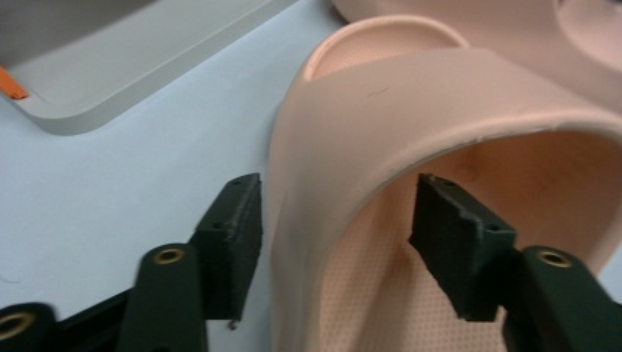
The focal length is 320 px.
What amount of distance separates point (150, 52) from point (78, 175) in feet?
0.28

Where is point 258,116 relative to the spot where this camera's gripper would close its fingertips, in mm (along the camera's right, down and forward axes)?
(-38, -40, 60)

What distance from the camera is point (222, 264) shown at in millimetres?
68

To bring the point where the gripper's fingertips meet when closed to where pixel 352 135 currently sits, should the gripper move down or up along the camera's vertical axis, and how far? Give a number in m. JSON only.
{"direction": "up", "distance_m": 0.018}

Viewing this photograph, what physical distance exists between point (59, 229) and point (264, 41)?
155 millimetres

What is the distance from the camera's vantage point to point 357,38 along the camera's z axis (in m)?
0.15

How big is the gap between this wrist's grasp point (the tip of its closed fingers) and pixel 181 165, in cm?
8.4

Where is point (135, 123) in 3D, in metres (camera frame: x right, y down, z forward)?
(-0.092, -0.028, 0.166)

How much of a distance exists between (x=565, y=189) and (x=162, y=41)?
8.34 inches

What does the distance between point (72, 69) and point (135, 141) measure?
6.2cm

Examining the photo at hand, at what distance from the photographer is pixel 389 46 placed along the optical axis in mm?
157

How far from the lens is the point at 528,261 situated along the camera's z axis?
6.2 cm

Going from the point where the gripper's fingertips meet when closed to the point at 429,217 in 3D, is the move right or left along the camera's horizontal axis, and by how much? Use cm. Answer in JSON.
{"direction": "right", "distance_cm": 2.3}

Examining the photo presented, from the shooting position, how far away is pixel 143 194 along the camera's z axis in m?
0.14

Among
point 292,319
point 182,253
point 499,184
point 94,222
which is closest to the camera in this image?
point 182,253

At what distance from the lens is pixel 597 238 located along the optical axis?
0.08m

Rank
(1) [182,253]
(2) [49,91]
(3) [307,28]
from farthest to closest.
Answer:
(3) [307,28]
(2) [49,91]
(1) [182,253]

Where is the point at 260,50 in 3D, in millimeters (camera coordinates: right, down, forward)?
(-33, -81, 205)

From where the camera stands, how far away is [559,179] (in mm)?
92

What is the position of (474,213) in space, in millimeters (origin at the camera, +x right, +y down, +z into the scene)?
(37, 8, 72)

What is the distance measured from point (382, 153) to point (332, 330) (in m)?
0.06

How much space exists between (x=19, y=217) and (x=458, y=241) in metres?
0.17

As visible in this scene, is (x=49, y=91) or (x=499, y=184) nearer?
(x=499, y=184)

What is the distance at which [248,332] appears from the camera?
0.374ft

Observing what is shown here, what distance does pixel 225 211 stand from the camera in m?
0.08

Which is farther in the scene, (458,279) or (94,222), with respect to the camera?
(94,222)

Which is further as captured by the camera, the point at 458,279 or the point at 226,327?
the point at 226,327
